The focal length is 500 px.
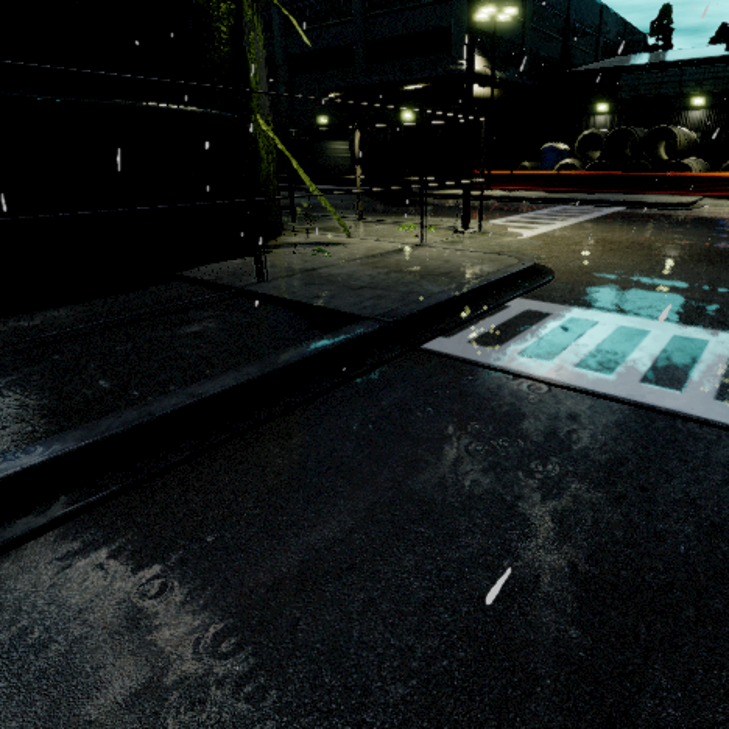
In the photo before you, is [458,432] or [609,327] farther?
[609,327]

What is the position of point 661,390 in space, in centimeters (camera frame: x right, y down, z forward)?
(304, 26, 481)

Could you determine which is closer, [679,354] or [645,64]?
[679,354]

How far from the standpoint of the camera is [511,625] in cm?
252

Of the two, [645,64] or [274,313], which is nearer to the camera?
[274,313]

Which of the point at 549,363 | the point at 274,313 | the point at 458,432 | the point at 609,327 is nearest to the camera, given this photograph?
the point at 458,432

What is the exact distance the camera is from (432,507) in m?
3.41

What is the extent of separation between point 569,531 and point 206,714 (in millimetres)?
2186

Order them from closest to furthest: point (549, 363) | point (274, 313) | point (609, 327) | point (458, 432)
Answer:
point (458, 432) → point (549, 363) → point (609, 327) → point (274, 313)

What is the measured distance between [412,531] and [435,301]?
14.6ft

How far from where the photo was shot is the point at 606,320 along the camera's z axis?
694 cm

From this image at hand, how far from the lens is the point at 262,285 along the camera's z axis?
843 cm

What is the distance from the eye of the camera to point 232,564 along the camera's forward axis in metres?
3.07

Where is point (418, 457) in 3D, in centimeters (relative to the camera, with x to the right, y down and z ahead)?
(45, 74, 398)

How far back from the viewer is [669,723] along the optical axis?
2.02 metres

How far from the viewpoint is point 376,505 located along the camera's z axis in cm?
347

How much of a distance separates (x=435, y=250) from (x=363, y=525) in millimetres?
8832

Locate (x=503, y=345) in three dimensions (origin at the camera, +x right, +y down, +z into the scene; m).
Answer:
(1.80, -0.25, 6.19)

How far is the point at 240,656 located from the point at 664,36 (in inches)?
2701

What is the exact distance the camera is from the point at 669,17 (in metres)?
49.1

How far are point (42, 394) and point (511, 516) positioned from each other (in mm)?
4672

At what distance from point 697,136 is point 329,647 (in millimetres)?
38724

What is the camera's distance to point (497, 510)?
10.9ft
